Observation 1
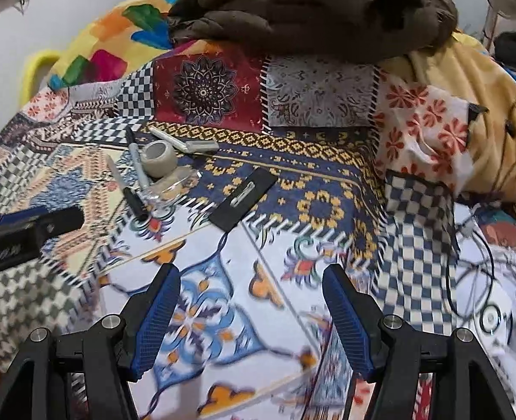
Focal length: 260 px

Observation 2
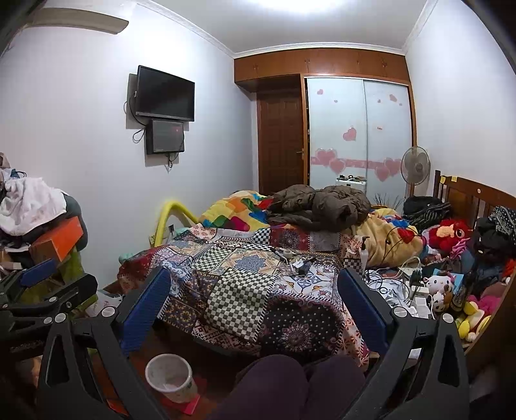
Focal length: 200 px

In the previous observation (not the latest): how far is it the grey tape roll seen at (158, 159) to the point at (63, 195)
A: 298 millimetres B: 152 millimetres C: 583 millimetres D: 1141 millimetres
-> B
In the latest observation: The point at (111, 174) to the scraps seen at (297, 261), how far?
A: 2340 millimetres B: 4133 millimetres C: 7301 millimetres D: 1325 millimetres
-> D
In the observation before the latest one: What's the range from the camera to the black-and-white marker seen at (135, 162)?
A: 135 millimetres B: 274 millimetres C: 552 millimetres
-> B
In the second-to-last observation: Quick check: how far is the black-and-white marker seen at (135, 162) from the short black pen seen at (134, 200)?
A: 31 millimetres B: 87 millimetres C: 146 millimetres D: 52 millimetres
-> D
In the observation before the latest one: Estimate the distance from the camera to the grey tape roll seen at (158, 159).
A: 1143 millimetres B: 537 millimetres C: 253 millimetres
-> C
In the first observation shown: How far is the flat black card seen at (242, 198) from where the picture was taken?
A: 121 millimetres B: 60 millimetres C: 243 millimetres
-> C
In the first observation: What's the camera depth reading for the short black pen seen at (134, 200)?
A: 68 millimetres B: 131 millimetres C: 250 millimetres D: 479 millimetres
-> C
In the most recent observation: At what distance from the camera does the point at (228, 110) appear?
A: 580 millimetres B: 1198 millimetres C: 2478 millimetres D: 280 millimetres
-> C
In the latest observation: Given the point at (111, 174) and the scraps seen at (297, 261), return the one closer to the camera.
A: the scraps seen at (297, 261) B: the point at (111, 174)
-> A
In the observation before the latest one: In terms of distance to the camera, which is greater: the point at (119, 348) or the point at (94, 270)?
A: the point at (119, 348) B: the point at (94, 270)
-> B
